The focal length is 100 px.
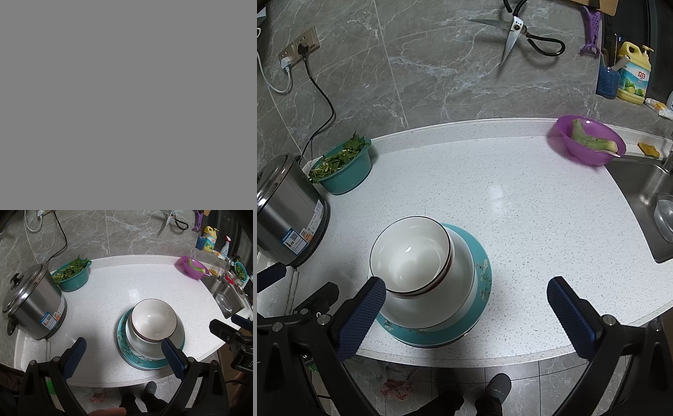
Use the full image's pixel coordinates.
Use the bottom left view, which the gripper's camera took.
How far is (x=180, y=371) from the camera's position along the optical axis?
0.206ft

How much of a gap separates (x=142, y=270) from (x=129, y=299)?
0.737ft

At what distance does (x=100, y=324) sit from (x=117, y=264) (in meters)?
0.382

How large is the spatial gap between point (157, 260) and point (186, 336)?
1.547 ft

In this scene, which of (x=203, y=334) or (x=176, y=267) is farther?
(x=176, y=267)

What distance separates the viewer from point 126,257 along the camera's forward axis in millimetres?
492

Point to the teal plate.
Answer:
[124,346]

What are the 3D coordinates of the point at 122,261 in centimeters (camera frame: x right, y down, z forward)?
(-1.0, -30.3, 50.1)

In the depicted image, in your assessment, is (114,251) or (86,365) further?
(114,251)

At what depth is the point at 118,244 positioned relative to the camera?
0.453 metres

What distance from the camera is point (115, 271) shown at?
0.466 metres

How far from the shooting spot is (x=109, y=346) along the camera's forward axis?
25.7 centimetres

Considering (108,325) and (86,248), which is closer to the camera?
(108,325)

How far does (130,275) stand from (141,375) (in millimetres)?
403

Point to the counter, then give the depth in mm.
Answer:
[126,281], 408 mm

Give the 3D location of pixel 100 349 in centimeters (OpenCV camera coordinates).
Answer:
(-6.4, 9.8, 25.2)

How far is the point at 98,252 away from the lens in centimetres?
47.7

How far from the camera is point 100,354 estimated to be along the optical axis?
0.799ft

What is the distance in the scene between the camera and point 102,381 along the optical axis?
202 mm

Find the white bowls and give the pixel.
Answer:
[154,319]
